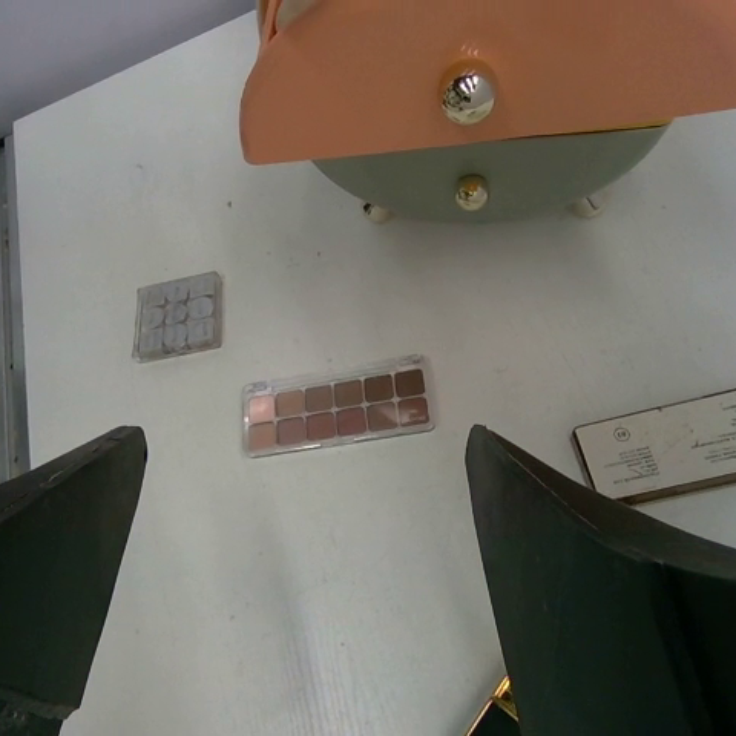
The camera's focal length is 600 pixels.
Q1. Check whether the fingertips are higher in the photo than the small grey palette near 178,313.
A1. no

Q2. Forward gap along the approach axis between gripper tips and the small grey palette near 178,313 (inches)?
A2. 10.0

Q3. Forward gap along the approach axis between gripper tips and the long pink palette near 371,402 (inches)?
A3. 6.3

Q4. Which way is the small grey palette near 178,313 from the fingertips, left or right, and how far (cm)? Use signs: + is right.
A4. -11.5

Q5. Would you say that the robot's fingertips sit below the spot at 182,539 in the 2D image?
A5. no

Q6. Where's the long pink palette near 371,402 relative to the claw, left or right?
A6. right

